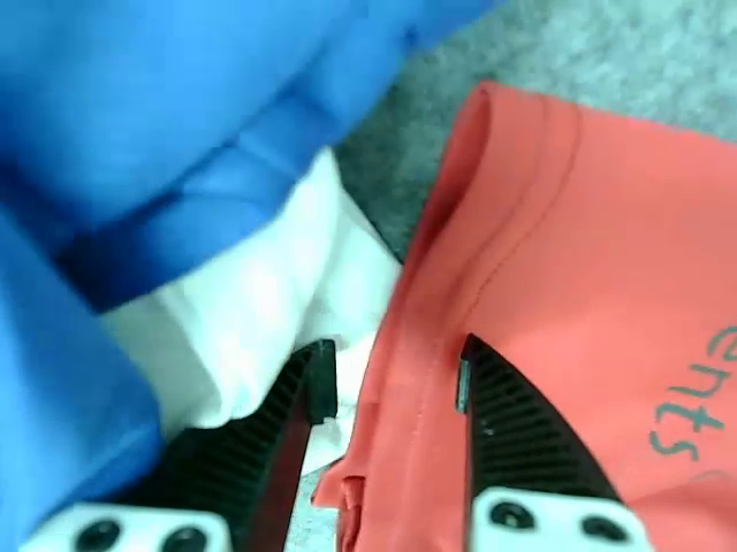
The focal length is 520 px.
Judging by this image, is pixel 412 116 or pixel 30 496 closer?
pixel 30 496

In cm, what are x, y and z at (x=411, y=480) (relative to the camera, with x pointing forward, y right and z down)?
(14.9, 1.6, 6.0)

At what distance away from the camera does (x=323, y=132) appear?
0.106 metres

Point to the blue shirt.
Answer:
(174,115)

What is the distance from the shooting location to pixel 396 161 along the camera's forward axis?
126 mm

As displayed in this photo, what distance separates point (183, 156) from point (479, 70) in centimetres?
6.6

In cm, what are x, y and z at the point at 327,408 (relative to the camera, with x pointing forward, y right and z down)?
(12.3, -0.6, 3.3)

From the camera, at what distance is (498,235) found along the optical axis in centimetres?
12.7

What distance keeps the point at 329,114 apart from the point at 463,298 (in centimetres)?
5.7

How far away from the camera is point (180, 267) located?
9.6 cm

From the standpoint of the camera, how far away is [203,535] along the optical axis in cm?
7.3

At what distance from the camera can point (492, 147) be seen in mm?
120

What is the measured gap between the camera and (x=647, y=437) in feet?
0.488

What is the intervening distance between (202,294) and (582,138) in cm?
9.0

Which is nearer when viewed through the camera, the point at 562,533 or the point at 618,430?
the point at 562,533

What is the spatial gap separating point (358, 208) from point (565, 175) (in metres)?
0.050

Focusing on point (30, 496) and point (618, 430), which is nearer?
point (30, 496)

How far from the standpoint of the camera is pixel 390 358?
5.38 inches
